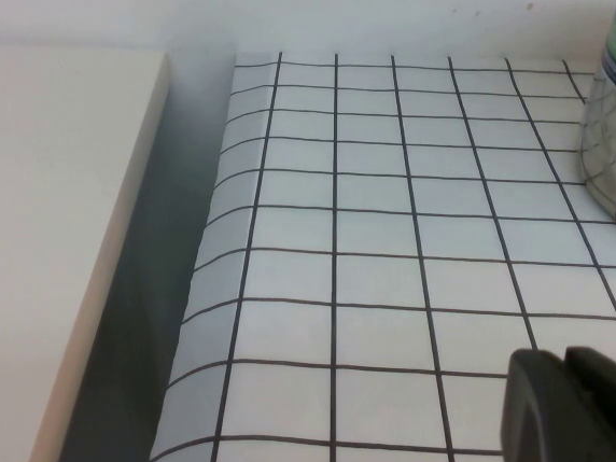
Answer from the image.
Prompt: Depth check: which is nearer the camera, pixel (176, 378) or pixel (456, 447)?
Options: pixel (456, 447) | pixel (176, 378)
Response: pixel (456, 447)

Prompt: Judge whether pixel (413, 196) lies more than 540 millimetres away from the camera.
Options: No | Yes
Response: No

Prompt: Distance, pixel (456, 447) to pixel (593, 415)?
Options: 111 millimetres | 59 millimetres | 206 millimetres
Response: 206 millimetres

